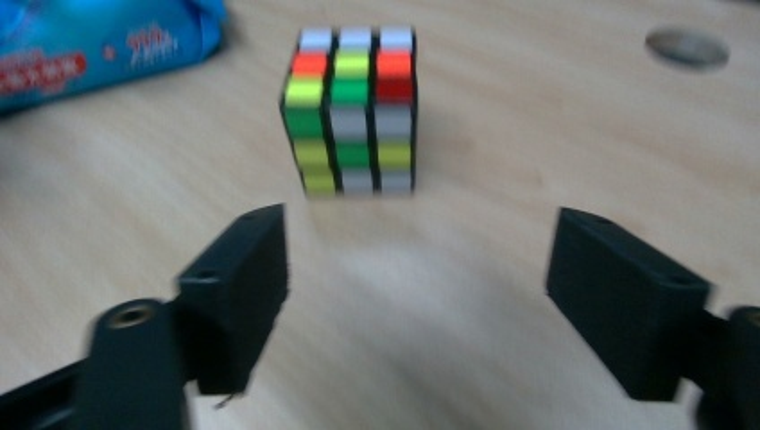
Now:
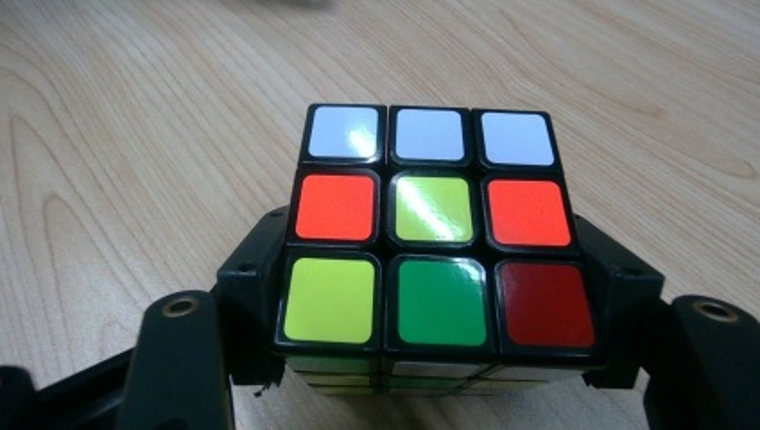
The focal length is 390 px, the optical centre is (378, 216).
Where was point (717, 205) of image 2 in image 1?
[513, 211]
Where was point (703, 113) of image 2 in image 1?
[504, 136]
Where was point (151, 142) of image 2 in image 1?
[44, 261]
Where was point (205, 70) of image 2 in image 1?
[90, 187]
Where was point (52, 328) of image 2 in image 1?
out of view
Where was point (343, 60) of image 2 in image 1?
[208, 152]
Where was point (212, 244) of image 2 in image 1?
hidden
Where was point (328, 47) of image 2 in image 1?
[196, 143]
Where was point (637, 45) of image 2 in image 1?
[453, 87]
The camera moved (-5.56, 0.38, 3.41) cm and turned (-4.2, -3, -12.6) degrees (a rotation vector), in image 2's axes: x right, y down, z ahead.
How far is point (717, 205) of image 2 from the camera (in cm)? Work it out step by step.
In image 1: (513, 211)
Lens distortion: small
Corrected for the turn = (513, 211) rotated by (4.2, 3, 12.6) degrees = (537, 215)
Shift in x = 537 - 717 = -180 px
Pixels from centre = 537 - 378 = 159 px
Depth = (focal length * move right - pixels from centre * move ahead) / shift = (390 * (-5.56) - 159 * 3.41) / (-180) = (-2168.4 - 542.19) / (-180) = -2710.59 / (-180) = 15.1 cm
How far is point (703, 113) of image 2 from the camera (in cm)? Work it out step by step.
In image 1: (504, 136)
Lens distortion: small
Corrected for the turn = (504, 136) rotated by (4.2, 3, 12.6) degrees = (547, 137)
Shift in x = 547 - 703 = -156 px
Pixels from centre = 547 - 378 = 169 px
Depth = (focal length * move right - pixels from centre * move ahead) / shift = (390 * (-5.56) - 169 * 3.41) / (-156) = (-2168.4 - 576.29) / (-156) = -2744.69 / (-156) = 17.6 cm
